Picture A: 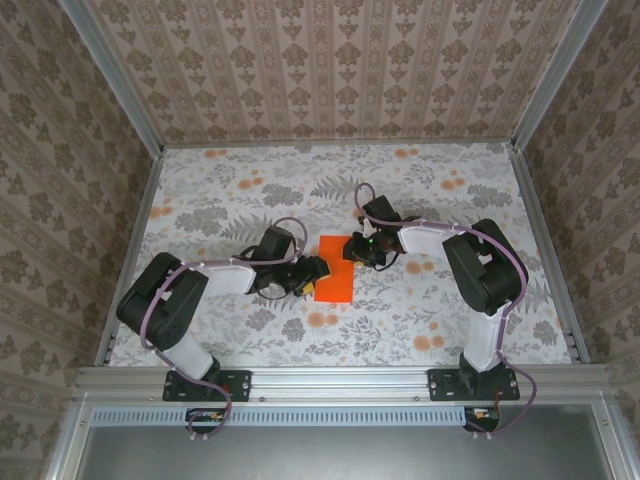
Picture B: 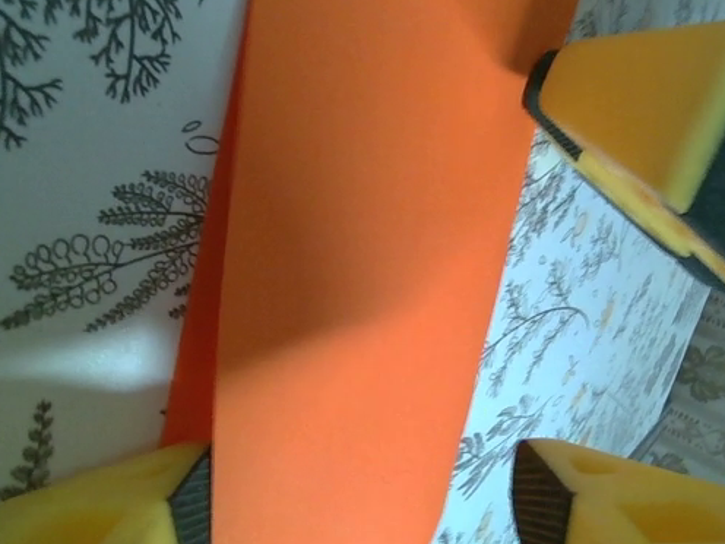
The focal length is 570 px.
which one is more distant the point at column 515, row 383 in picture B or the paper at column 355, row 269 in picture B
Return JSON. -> {"estimate": "point at column 515, row 383 in picture B"}
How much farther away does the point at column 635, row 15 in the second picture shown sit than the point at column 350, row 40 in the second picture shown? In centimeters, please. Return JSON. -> {"estimate_cm": 8.6}
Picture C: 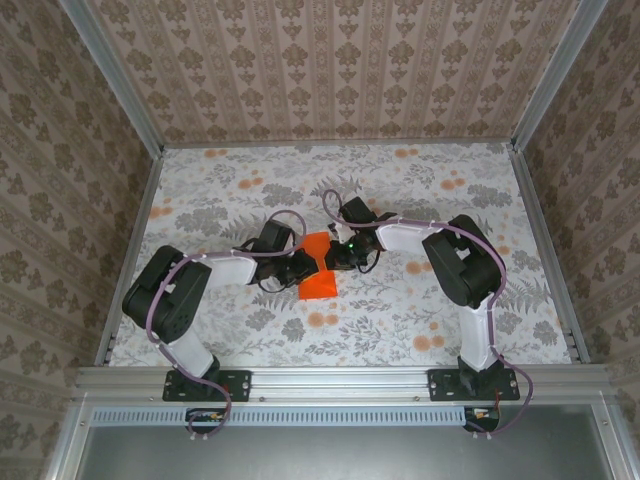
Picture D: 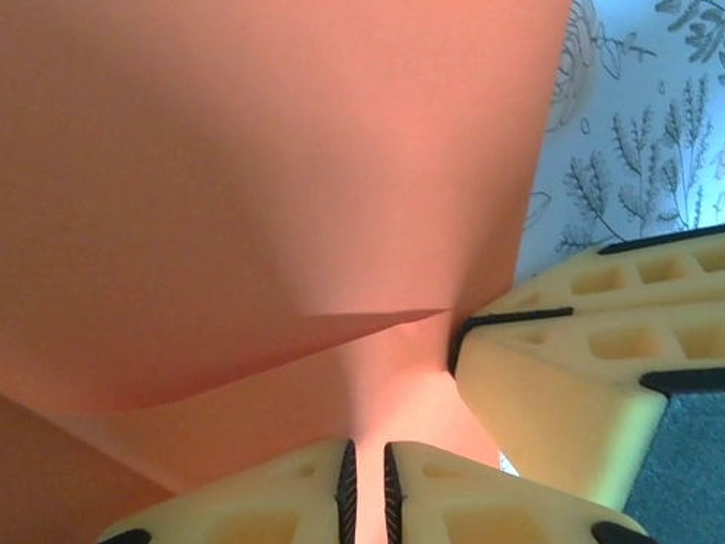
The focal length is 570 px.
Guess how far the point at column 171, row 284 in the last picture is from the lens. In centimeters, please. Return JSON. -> {"estimate_cm": 7.2}
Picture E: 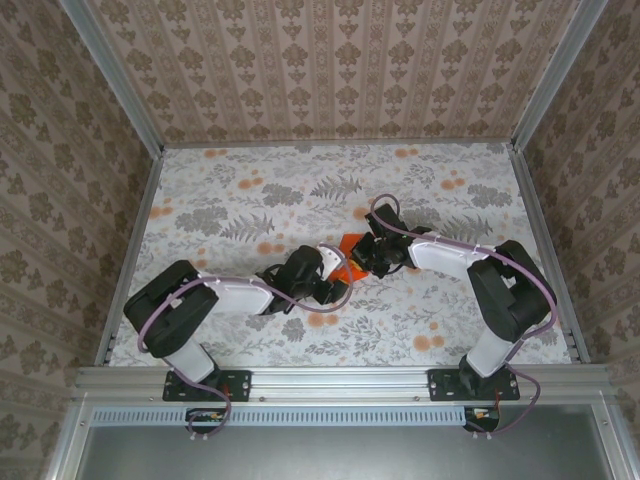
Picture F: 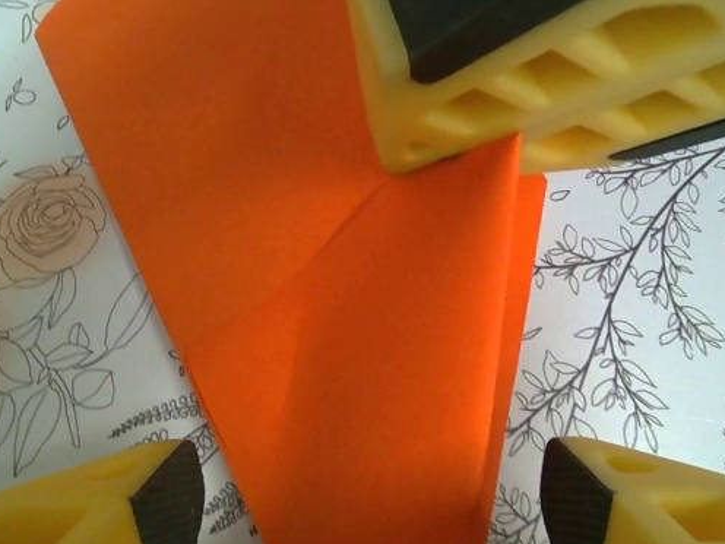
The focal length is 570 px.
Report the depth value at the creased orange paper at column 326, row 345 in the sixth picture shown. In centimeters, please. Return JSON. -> {"estimate_cm": 11.7}
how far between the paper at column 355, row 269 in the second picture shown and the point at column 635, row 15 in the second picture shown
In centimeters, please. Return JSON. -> {"estimate_cm": 13.5}
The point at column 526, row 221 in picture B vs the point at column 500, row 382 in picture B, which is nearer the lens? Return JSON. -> {"estimate": "point at column 526, row 221 in picture B"}
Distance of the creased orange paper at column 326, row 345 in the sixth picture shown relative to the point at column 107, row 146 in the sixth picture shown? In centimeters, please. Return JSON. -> {"estimate_cm": 7.6}
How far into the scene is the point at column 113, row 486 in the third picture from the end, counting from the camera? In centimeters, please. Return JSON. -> {"estimate_cm": 7.5}
